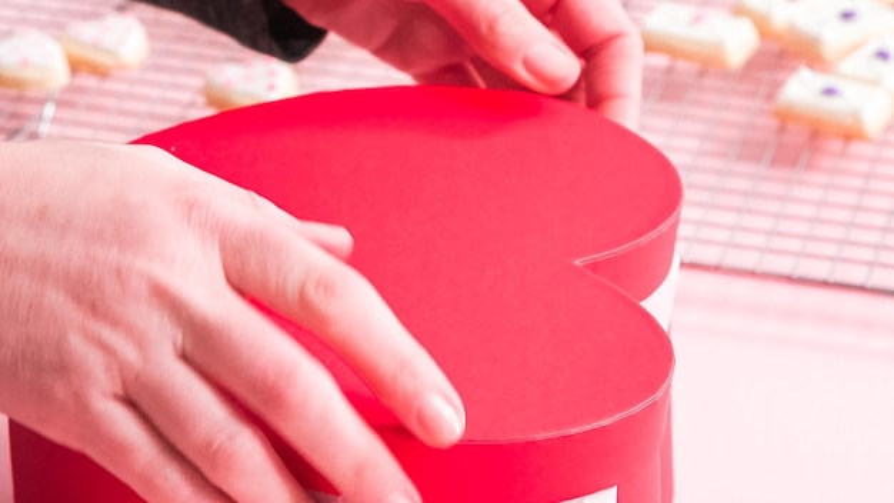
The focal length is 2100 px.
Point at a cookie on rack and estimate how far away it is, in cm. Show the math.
Pixel: (834, 105)
Edge pixels: (777, 95), (893, 115)
Span in pixels = √((893 − 777)² + (115 − 95)²) = 118 px
Actual span ≈ 5.0 cm
Distance = focal length × actual span / span in pixels = 2100 × 5.0 / 118 = 89.0 cm
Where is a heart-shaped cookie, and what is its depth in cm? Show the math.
Pixel: (249, 82)
Edge pixels: (204, 89), (297, 76)
Span in pixels = √((297 − 204)² + (89 − 76)²) = 94 px
Actual span ≈ 4.0 cm
Distance = focal length × actual span / span in pixels = 2100 × 4.0 / 94 = 89.4 cm
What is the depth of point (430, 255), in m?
0.60
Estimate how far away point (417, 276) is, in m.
0.59
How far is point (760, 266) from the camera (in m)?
0.82
